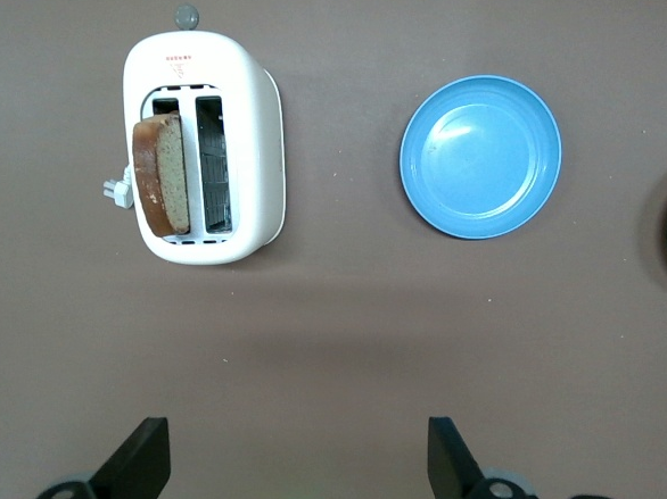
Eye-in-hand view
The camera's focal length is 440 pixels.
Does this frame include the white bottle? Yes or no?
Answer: No
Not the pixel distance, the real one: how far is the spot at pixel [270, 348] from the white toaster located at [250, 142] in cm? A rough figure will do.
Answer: 31 centimetres
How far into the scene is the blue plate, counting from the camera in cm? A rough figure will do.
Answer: 56 centimetres
